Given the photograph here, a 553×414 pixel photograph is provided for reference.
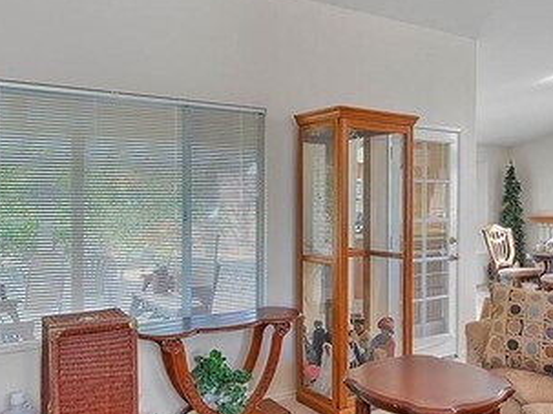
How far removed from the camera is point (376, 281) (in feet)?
11.3

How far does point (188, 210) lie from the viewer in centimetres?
316

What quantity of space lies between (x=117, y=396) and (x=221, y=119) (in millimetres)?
1660

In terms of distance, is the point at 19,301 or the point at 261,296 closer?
the point at 19,301

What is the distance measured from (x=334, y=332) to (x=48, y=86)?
2.14 meters

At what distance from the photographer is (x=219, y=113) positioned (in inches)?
128

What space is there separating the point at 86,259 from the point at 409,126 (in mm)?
2120

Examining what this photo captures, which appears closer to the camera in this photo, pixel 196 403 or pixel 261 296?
pixel 196 403

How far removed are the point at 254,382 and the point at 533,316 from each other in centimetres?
170

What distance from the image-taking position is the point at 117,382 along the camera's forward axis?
253 centimetres

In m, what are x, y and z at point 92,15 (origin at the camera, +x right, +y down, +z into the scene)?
(-0.99, -1.04, 2.83)

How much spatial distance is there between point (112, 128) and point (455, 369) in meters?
2.13

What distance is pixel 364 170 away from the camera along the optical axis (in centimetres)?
332

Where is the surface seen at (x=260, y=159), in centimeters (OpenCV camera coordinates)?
(-10, -31, 337)

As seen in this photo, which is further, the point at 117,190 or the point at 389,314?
the point at 389,314

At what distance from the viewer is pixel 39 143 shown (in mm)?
2733

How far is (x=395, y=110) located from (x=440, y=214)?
87 cm

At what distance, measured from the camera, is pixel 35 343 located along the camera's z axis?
273 centimetres

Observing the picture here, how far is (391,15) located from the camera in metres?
3.77

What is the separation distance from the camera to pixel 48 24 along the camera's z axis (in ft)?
8.93

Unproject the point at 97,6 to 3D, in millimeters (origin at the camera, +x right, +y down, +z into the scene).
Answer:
(-964, -1091, 2838)
